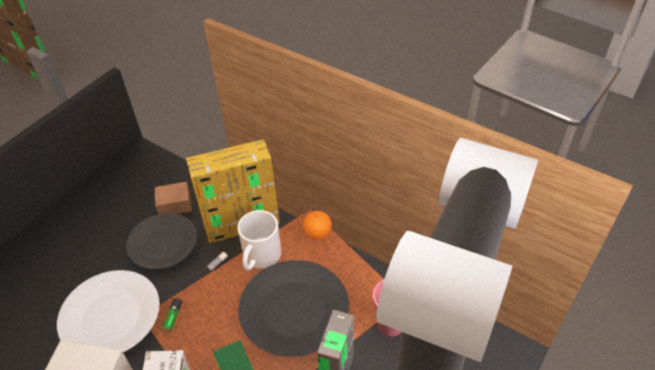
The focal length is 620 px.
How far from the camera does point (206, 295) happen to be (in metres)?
1.318

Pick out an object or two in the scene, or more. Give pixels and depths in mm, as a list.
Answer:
- sponge (235, 367): 1167 mm
- plate (290, 307): 1289 mm
- box (232, 186): 1306 mm

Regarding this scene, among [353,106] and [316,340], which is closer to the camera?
[316,340]

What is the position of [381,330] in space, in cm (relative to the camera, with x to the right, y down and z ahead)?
(10.8, 29.3, 124.3)

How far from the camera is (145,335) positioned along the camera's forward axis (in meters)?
1.235

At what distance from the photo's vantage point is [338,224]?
201.1 cm

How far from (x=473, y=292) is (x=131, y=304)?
35.21 inches

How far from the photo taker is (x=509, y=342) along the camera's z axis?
1.231 meters

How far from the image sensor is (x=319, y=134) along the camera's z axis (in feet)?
5.760

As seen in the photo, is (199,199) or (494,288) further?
(199,199)

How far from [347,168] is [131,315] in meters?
0.753

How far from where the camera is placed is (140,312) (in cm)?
128.8

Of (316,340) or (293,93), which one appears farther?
(293,93)

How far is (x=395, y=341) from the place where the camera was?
1238mm

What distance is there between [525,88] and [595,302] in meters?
0.814

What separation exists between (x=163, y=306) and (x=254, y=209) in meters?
0.282

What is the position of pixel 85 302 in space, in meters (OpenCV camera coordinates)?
(-0.510, 0.248, 1.305)

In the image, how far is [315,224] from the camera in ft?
4.496
